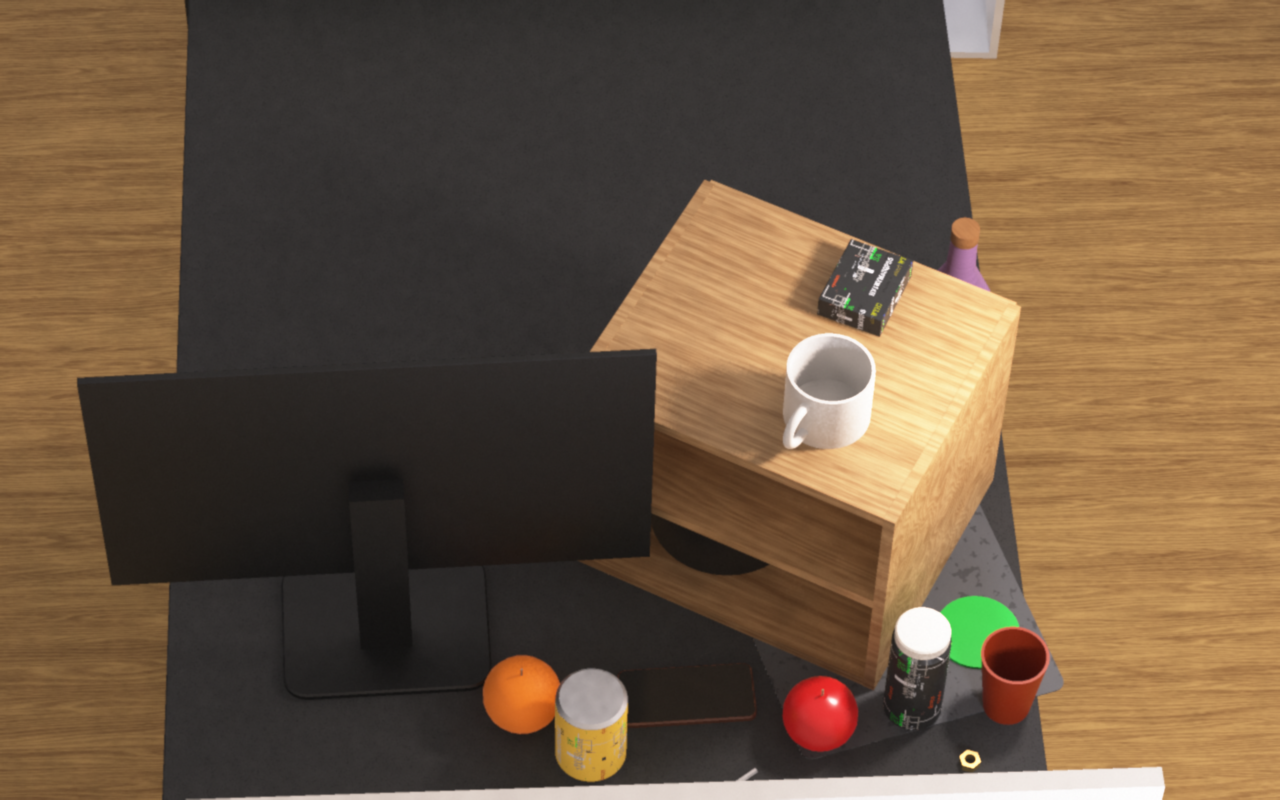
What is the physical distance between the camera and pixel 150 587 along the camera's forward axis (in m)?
5.00

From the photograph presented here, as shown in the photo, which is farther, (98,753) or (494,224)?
(98,753)

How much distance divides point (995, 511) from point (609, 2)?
868mm

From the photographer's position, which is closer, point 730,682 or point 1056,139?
point 730,682

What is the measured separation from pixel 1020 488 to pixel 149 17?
1555mm

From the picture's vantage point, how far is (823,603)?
3934 mm

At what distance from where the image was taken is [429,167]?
431.2cm

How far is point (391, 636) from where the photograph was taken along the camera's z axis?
3877mm

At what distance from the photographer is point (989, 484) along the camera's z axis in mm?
4043

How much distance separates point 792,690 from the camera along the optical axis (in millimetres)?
3815

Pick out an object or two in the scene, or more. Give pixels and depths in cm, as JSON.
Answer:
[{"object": "coaster", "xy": [974, 627], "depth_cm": 392.9}, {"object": "box", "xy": [865, 287], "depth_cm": 378.4}]

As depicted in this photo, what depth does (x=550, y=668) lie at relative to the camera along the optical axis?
3827 millimetres

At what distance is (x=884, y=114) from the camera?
4.38m

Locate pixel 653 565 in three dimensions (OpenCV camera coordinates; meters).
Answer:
(0.015, 0.179, 3.960)

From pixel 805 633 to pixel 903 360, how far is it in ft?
1.11

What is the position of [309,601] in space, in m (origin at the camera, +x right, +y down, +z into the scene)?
(-0.354, 0.216, 3.929)

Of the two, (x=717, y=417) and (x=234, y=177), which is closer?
(x=717, y=417)

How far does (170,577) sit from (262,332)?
44.4 centimetres
